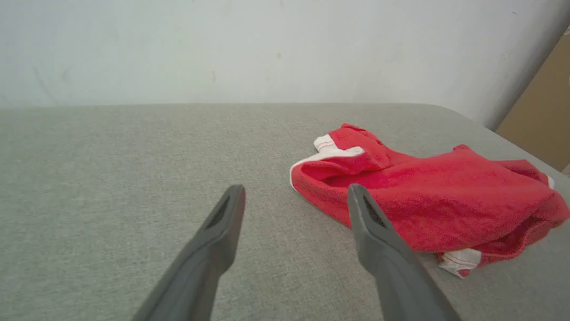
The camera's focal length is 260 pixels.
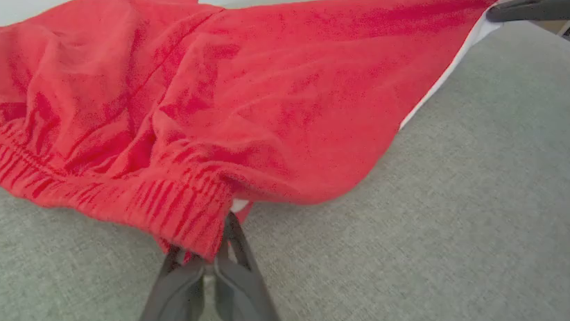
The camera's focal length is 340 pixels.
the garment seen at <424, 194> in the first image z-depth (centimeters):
17
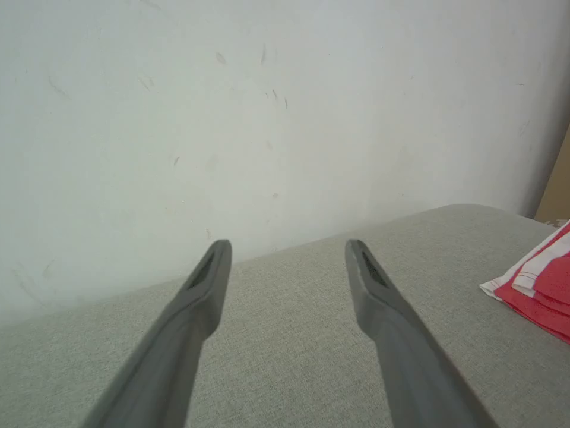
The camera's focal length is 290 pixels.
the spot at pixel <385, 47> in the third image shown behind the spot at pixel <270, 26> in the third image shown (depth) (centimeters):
9
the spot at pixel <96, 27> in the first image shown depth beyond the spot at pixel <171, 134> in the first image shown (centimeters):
10
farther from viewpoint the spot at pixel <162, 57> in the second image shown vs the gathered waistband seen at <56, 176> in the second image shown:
spot at pixel <162, 57> in the second image shown
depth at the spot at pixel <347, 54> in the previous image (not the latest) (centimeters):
24
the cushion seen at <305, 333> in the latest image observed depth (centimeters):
27
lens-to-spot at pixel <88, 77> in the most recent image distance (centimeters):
35
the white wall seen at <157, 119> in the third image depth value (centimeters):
40
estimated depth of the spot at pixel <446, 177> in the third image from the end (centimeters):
19
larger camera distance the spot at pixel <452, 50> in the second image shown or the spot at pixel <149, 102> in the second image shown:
spot at pixel <452, 50> in the second image shown
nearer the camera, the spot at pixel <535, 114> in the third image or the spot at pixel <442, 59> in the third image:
spot at pixel <442, 59> in the third image
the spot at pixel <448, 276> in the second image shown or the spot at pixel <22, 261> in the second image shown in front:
spot at pixel <22, 261> in the second image shown
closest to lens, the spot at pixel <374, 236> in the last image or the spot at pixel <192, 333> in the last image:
spot at pixel <192, 333> in the last image
